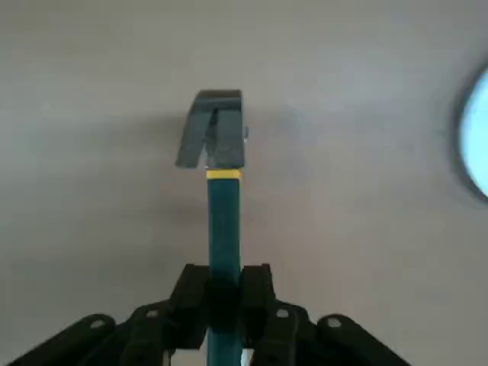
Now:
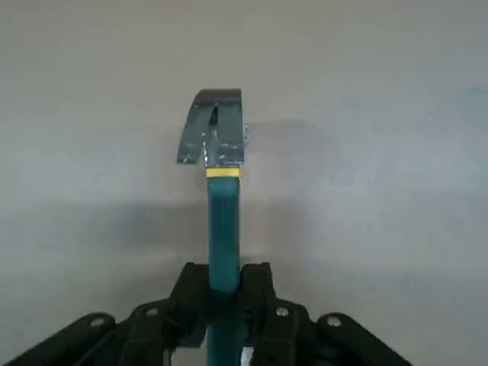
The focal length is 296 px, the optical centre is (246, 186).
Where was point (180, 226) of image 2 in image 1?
[107, 209]
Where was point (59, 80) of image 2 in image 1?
[11, 120]
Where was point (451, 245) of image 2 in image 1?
[265, 211]
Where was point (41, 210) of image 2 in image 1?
[23, 204]
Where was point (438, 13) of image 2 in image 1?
[254, 60]
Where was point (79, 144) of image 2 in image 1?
[35, 162]
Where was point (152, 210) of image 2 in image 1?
[89, 200]
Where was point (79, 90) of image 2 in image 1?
[26, 126]
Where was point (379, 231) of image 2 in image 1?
hidden
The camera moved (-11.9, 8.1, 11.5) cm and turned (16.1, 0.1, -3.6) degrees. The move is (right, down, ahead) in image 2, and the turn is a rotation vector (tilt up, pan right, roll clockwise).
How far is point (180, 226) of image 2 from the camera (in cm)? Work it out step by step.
In image 1: (107, 209)
Lens distortion: small
Without the rotation = (107, 209) rotated by (-16.1, -0.1, 3.6) degrees = (94, 287)
Shift in x = 94 - 180 = -86 px
Pixels from centre = 94 - 246 = -152 px
Depth = (focal length * move right - pixels from centre * move ahead) / shift = (296 * (-11.9) - (-152) * 11.5) / (-86) = (-3522.4 - (-1748)) / (-86) = -1774.4 / (-86) = 20.6 cm
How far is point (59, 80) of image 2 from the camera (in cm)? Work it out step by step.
In image 1: (11, 120)
Lens distortion: small
Without the rotation = (11, 120) rotated by (-16.1, -0.1, 3.6) degrees = (19, 190)
Shift in y = 190 - 80 = 110 px
Pixels from centre = 190 - 186 = 4 px
Depth = (focal length * move down - pixels from centre * move ahead) / shift = (296 * 8.1 - 4 * 11.5) / 110 = (2397.6 - 46) / 110 = 2351.6 / 110 = 21.4 cm
